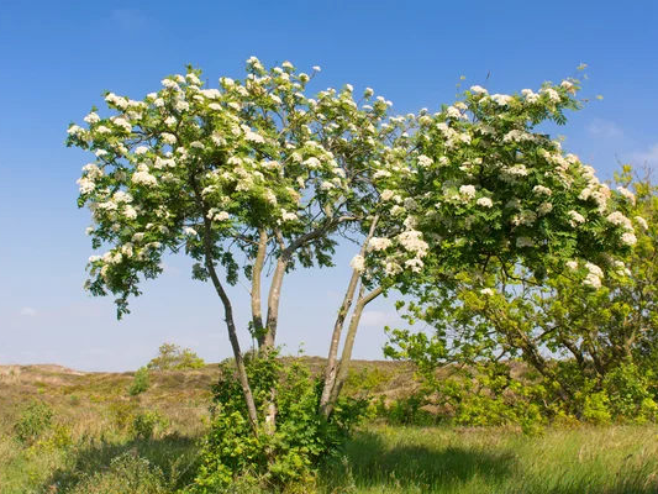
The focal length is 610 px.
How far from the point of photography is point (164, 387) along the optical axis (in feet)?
117

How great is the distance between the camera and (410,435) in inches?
630

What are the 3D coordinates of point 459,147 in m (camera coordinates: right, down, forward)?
(1.97, -1.49, 9.07)

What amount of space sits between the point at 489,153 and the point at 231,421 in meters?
6.67

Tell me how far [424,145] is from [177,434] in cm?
1331

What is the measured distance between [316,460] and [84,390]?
29762 millimetres

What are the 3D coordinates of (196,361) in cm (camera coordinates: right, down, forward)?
(-1016, 879, 4692)

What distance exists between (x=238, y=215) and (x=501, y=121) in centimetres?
448

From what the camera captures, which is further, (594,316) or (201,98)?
(594,316)

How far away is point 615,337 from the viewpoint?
1878 cm

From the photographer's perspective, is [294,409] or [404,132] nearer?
[294,409]

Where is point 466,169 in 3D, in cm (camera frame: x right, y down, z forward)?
(199, -112, 877)

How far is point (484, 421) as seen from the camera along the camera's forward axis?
57.3 feet

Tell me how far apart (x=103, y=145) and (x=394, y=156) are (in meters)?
6.38

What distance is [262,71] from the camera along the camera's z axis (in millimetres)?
15179

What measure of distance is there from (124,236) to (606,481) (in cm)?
927

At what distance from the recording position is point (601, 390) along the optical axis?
709 inches

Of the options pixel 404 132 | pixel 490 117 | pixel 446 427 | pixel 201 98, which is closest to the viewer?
pixel 490 117

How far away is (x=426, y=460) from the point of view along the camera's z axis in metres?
12.1

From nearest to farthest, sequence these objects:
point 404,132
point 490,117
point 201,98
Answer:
point 490,117 → point 201,98 → point 404,132

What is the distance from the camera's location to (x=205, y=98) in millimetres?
11466

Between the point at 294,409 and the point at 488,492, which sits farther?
the point at 294,409

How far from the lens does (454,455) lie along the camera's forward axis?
12.5m
